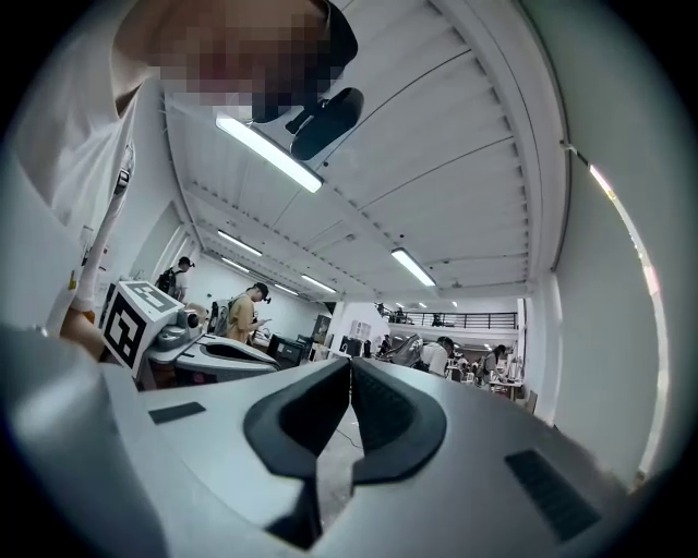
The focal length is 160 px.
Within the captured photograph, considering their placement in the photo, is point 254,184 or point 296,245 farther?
point 296,245

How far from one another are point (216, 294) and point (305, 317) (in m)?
3.188

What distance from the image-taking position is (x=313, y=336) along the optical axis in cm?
550.8

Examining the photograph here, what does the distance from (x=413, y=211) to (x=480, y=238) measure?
1023 millimetres

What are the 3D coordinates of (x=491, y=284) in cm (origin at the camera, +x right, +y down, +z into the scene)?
(287.7, 19.4, 278.0)

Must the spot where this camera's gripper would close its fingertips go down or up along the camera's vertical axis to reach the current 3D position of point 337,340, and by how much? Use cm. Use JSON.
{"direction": "down", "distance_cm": 223.1}

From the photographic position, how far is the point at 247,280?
5056 millimetres

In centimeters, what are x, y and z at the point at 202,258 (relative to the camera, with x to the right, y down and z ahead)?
(-507.3, -57.0, 443.3)

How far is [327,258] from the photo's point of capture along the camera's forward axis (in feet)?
12.770

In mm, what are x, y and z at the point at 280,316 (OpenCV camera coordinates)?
(-2364, 1374, 5151)

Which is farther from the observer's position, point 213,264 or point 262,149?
point 213,264

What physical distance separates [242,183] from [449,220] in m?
3.085

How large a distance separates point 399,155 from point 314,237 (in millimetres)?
2229

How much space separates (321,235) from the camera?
3.036 metres

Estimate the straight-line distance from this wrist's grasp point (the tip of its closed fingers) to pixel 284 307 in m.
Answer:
5.716

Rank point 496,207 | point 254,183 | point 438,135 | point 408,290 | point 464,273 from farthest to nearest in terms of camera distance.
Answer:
point 408,290
point 464,273
point 254,183
point 496,207
point 438,135

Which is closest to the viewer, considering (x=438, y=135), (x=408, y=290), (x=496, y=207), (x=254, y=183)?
(x=438, y=135)

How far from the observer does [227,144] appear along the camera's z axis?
1454 mm

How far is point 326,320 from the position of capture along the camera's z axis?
5701 millimetres

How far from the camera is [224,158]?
1677 mm

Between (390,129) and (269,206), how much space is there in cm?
228.4

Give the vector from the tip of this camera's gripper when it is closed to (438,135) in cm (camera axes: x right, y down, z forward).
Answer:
(73.2, -121.7, 91.2)

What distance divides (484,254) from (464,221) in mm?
829

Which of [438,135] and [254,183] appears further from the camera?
[254,183]

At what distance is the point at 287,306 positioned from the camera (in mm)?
5300

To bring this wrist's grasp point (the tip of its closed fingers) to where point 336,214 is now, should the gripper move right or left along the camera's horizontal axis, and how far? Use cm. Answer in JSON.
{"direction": "left", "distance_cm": 21.9}

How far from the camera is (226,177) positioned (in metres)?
2.019
